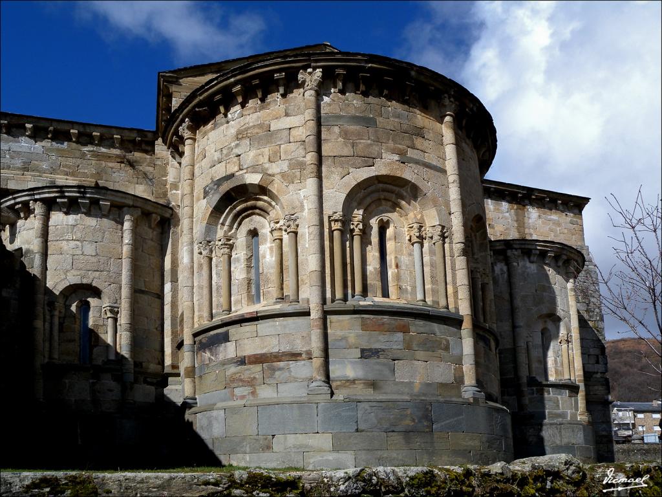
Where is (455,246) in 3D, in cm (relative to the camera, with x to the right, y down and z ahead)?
(268, -3, 1869)

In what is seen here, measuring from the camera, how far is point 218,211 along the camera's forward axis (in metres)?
19.2

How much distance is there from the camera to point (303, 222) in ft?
58.5

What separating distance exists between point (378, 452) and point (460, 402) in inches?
82.4

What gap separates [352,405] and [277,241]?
12.8ft

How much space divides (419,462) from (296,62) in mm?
8644

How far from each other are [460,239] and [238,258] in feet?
15.8

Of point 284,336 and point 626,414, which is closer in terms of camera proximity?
point 284,336

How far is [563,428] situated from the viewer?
24109mm

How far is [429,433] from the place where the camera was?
54.8ft

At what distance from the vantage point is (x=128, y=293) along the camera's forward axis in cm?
2039

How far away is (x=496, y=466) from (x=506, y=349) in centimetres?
1058

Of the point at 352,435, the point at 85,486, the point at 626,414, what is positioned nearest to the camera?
the point at 85,486

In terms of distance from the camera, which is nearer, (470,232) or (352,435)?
(352,435)

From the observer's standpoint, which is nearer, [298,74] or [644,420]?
[298,74]

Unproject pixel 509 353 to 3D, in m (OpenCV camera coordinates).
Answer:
(5.09, 3.00, 24.80)

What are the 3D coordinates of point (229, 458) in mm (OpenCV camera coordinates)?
(-1981, 4082, 16891)

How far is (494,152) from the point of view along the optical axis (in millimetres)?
22797

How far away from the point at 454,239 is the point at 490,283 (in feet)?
8.29

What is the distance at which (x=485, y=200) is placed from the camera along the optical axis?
1210 inches

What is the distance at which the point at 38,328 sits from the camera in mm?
19484

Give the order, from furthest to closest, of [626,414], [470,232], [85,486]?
[626,414] > [470,232] > [85,486]

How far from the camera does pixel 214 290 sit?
62.0ft
